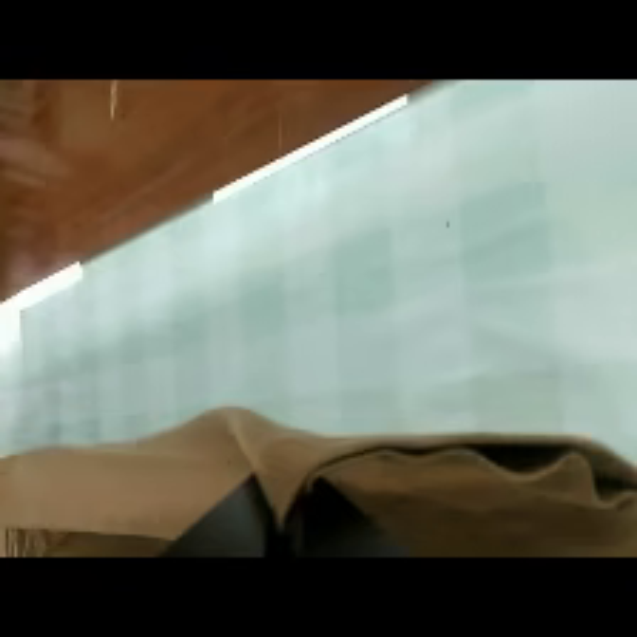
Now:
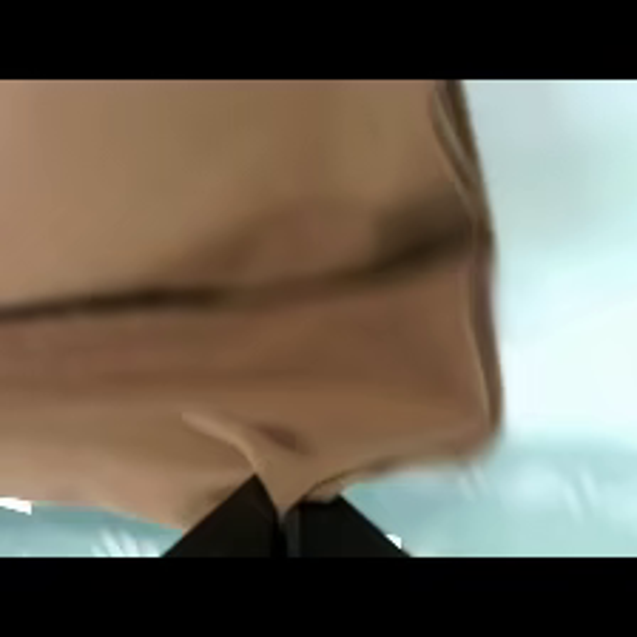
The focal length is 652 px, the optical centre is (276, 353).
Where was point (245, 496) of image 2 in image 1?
on the gripper
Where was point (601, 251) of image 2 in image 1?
out of view
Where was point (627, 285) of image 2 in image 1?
out of view
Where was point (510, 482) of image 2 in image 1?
out of view
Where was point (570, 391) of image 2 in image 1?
out of view
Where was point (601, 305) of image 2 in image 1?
out of view
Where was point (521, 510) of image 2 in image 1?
out of view
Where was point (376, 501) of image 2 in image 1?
out of view
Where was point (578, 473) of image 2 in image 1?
out of view
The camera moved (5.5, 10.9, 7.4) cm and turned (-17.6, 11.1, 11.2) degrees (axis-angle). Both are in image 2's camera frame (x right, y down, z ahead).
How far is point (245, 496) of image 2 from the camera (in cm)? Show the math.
In image 1: it moves with the camera, so can't triangulate
Estimated depth: about 16.5 cm
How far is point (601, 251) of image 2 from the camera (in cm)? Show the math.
In image 1: out of view, so can't triangulate
Estimated depth: about 18.1 cm
